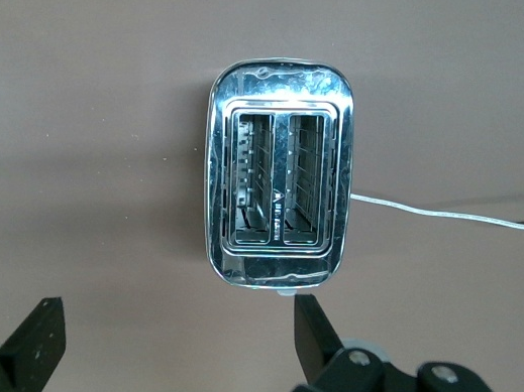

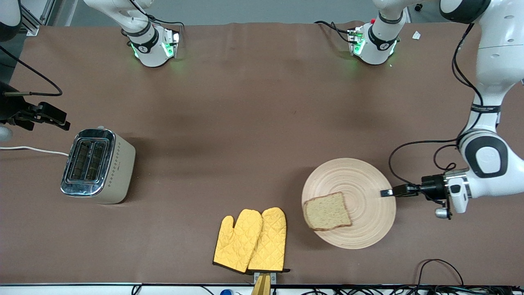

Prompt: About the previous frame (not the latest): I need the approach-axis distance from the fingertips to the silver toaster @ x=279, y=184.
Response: 252 millimetres.

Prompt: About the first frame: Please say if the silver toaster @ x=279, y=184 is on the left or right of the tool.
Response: Right.

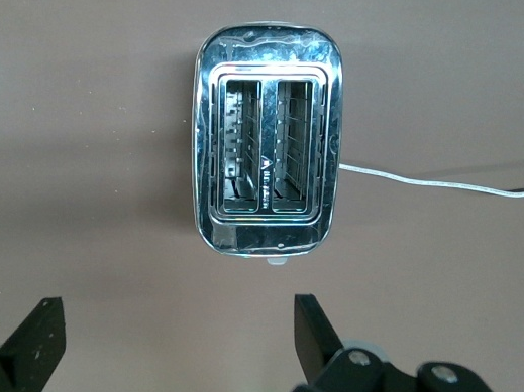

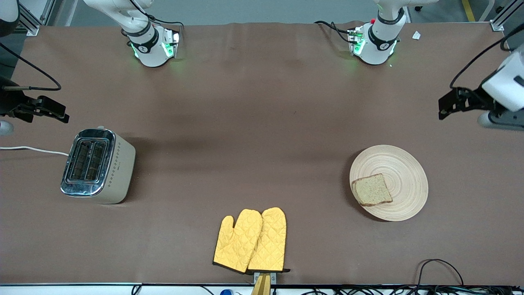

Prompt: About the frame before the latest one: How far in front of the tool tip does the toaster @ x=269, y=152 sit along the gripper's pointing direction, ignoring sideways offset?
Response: 251 millimetres.

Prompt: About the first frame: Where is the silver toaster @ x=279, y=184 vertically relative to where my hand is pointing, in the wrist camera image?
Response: 5 millimetres up.

